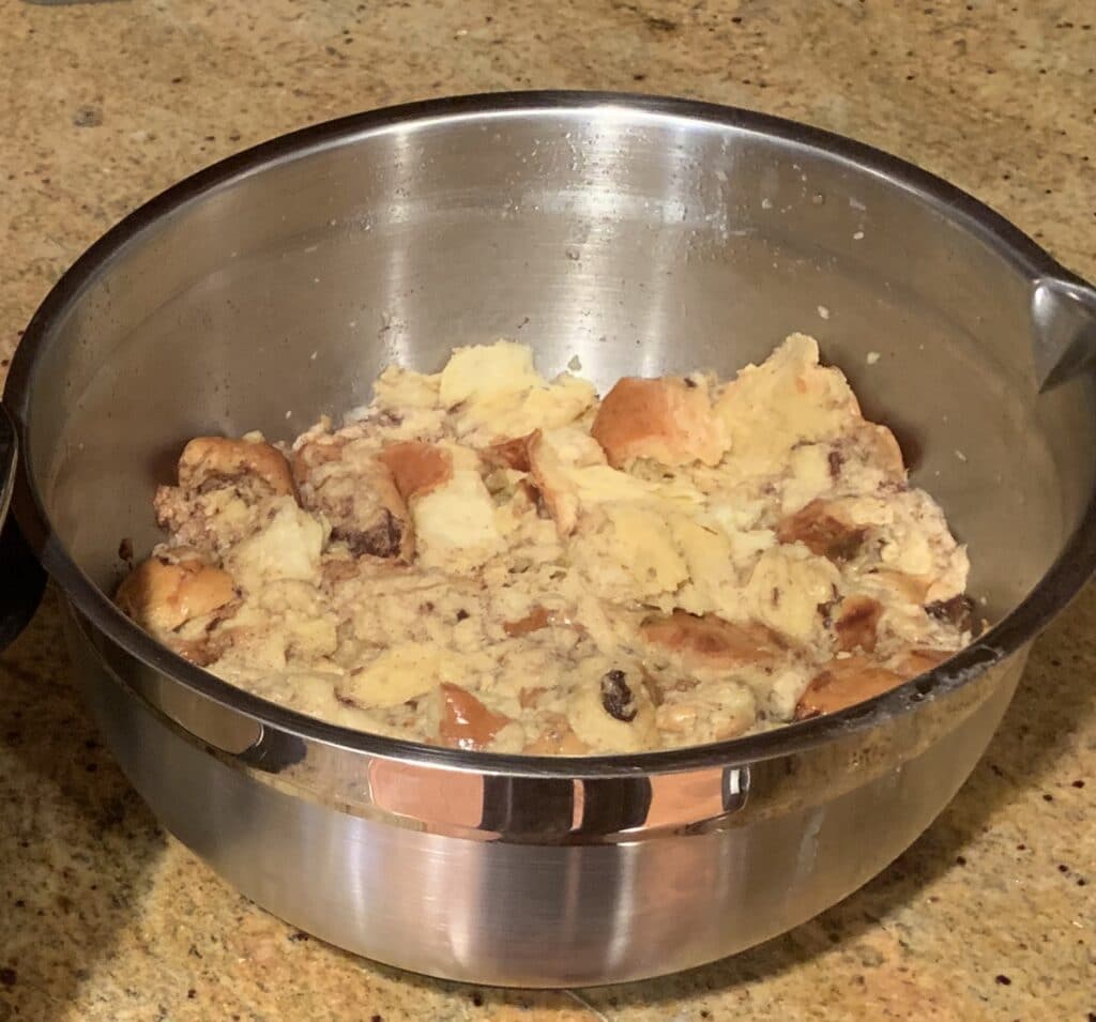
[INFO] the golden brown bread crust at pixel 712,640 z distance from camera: 56 cm
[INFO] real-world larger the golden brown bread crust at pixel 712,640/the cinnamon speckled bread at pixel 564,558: The cinnamon speckled bread
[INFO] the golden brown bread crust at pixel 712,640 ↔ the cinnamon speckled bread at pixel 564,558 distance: 5 cm
